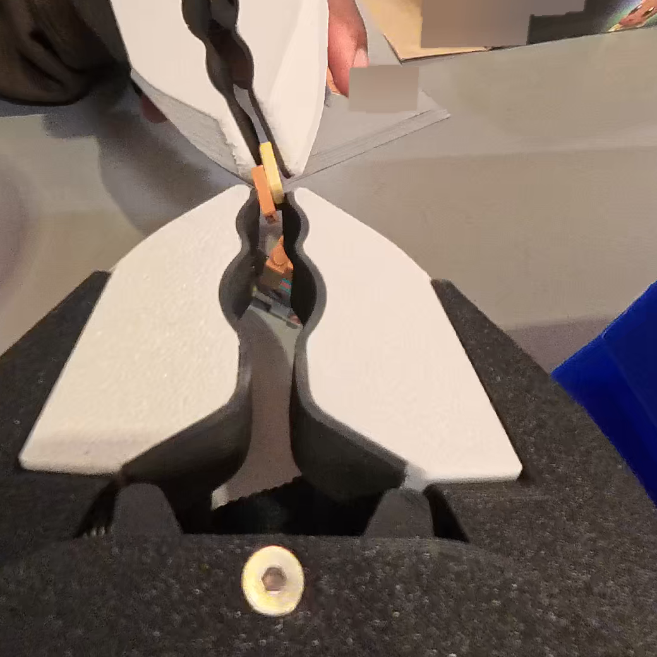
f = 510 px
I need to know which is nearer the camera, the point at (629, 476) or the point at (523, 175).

the point at (629, 476)

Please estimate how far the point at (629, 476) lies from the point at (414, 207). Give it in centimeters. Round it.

approx. 21 centimetres

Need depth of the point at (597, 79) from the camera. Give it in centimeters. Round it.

approx. 35 centimetres

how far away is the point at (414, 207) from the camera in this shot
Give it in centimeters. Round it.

approx. 27 centimetres

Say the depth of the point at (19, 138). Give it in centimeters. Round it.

approx. 25 centimetres

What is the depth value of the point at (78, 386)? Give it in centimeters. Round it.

approx. 7 centimetres

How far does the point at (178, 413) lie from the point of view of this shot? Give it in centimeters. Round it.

approx. 7 centimetres

